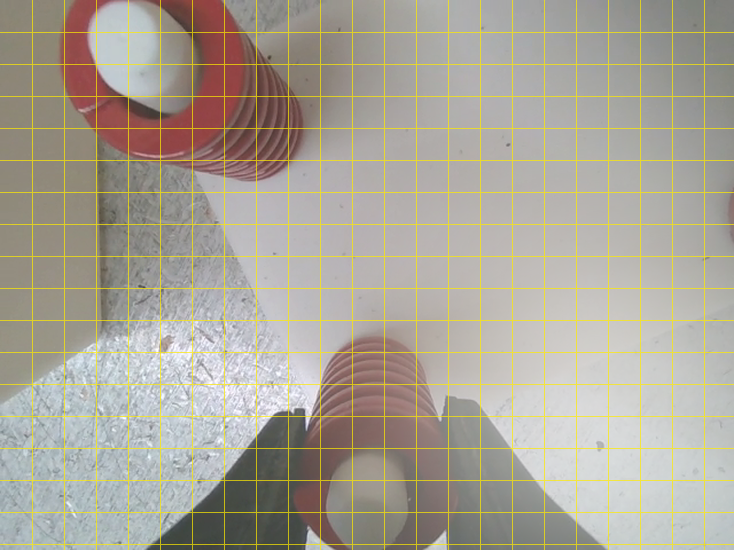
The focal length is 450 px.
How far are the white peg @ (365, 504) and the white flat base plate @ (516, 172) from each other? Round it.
Best guess: 0.09 m.
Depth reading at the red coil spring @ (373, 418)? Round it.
About 0.08 m.
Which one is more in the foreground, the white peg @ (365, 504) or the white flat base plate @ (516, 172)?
Looks like the white peg.
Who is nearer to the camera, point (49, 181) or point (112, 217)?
Should be point (49, 181).
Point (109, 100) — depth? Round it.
0.07 m or so.
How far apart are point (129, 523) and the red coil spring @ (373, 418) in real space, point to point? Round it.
Roughly 0.13 m.
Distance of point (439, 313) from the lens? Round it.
I'd say 0.13 m.
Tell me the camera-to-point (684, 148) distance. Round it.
The camera is 0.12 m from point (684, 148).
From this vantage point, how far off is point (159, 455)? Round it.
Around 0.15 m.
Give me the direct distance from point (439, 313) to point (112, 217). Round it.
Roughly 0.11 m.
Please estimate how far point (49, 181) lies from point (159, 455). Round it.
Roughly 0.09 m in a straight line.
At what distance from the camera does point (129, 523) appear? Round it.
Depth: 0.15 m.
